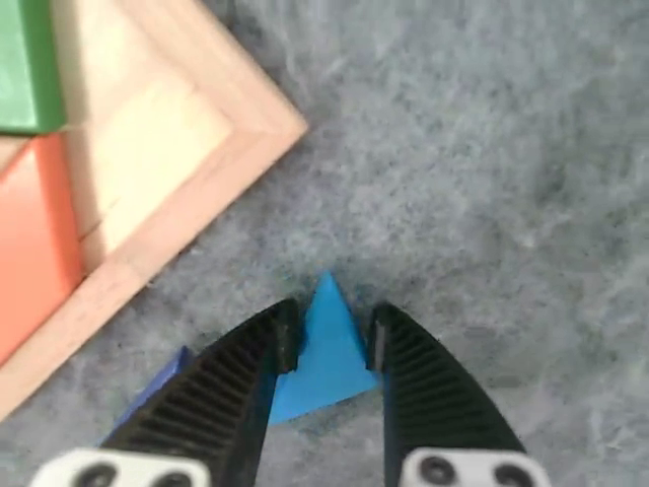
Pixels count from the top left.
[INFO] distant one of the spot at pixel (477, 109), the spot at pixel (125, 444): spot at pixel (477, 109)
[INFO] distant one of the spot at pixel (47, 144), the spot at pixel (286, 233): spot at pixel (286, 233)
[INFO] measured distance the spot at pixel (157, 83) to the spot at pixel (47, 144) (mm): 25
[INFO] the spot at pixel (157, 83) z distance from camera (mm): 94
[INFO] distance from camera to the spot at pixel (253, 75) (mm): 90
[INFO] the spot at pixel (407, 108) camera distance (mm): 101
